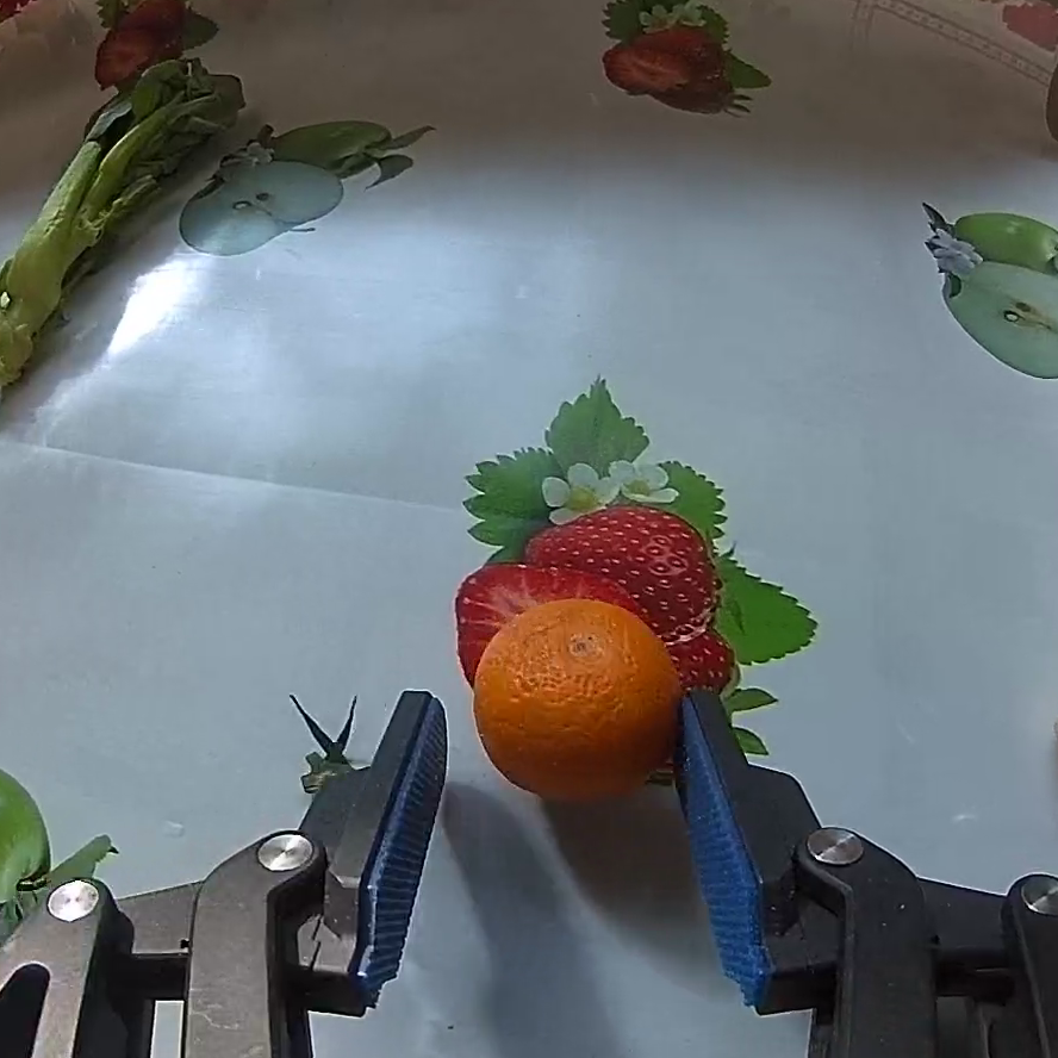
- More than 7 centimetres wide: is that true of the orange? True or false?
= false
